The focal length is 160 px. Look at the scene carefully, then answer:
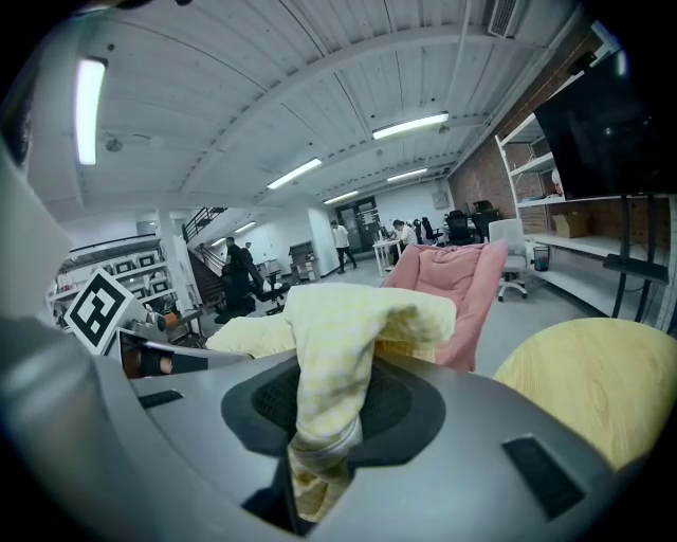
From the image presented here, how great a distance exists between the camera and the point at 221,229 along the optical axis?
5136mm

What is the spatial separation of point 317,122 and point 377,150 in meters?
1.840

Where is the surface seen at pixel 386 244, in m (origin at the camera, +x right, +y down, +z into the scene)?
(1.041, -0.524, 3.361)

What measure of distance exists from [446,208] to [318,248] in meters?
4.731

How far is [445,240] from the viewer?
16.789 ft

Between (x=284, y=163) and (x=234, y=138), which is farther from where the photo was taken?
(x=284, y=163)

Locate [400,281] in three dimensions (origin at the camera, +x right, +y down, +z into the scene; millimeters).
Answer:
(375, 79, 932)

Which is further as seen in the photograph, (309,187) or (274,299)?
(309,187)

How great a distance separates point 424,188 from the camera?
4.917 m

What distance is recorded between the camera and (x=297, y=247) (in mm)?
5169

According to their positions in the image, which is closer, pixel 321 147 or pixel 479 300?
pixel 479 300

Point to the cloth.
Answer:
[323,423]

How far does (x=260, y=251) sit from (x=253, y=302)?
3836 mm

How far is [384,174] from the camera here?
4.534 meters

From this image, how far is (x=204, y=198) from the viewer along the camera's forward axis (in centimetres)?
279.6

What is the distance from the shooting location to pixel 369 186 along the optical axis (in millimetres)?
5062

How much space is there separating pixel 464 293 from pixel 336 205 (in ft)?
18.735

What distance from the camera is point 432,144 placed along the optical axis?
121.13 inches
